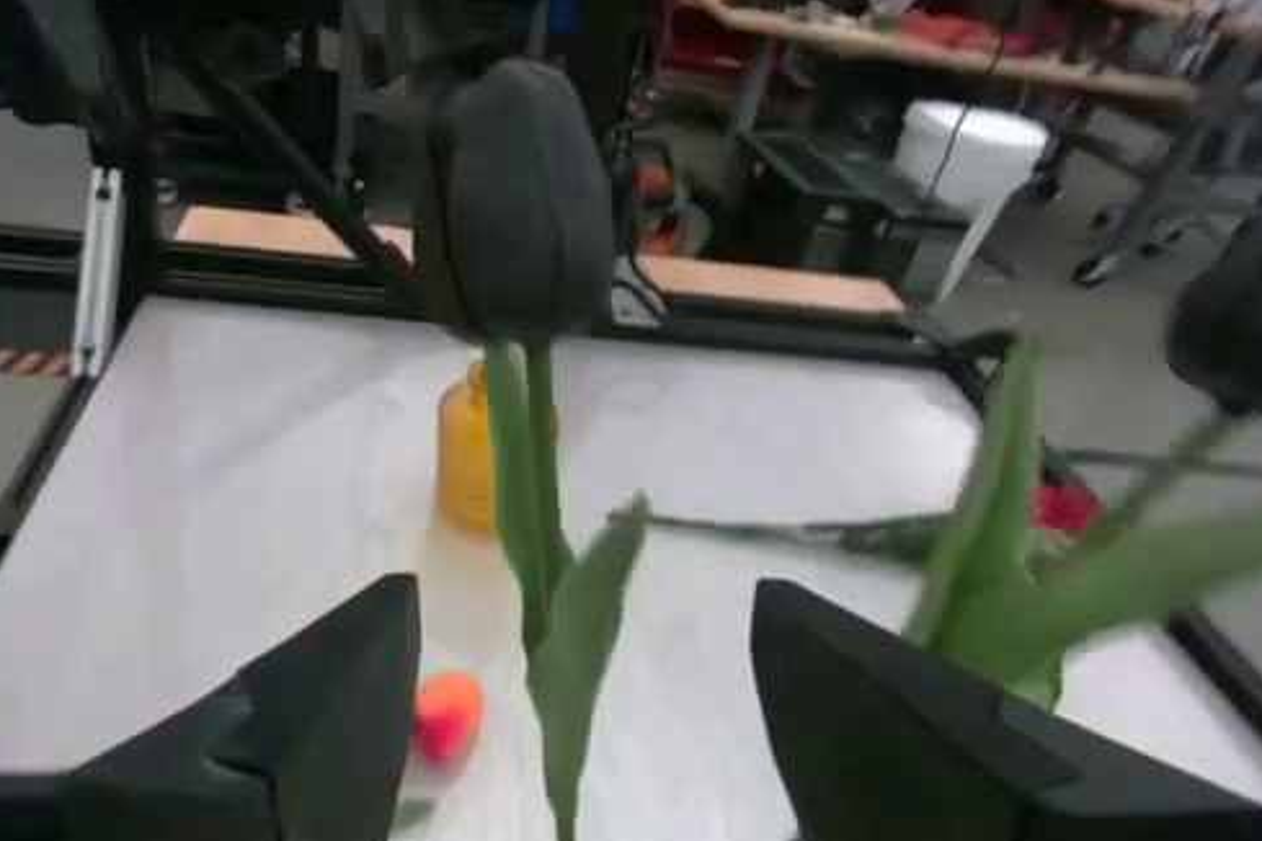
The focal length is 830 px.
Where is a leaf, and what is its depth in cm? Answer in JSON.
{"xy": [1131, 584], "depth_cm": 14.0}
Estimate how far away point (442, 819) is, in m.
0.372
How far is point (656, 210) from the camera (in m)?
2.162
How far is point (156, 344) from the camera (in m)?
0.617
